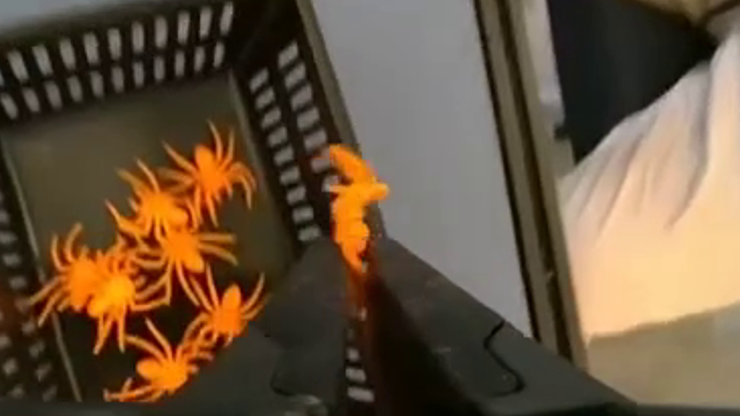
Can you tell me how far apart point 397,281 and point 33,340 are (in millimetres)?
138

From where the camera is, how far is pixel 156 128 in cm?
21.0

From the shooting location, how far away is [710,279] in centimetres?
61.9

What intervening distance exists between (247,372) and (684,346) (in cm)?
135.1

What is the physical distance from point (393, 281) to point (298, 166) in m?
0.126

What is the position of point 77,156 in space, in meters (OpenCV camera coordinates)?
(-0.094, -0.016, 0.200)

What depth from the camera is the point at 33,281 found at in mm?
188

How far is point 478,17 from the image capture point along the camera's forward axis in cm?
27.1

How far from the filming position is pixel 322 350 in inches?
2.70

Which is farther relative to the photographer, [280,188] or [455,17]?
[455,17]

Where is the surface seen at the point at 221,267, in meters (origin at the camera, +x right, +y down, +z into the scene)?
(-0.049, 0.020, 0.213)

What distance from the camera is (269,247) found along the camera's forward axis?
0.727 feet

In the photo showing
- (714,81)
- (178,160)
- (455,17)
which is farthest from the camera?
(714,81)

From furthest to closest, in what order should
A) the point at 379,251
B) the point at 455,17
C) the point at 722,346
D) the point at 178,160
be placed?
the point at 722,346 → the point at 455,17 → the point at 178,160 → the point at 379,251

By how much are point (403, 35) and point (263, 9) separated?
8.0cm

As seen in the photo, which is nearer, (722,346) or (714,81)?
(714,81)

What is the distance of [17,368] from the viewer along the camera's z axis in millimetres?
159

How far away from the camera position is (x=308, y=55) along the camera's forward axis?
0.607 feet

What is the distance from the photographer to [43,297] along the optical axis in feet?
0.624

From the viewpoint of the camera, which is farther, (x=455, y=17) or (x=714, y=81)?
(x=714, y=81)

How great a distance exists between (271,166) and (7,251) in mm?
88

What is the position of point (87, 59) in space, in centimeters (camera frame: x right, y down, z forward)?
(-8.0, -4.2, 17.4)

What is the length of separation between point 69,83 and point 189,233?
60 mm
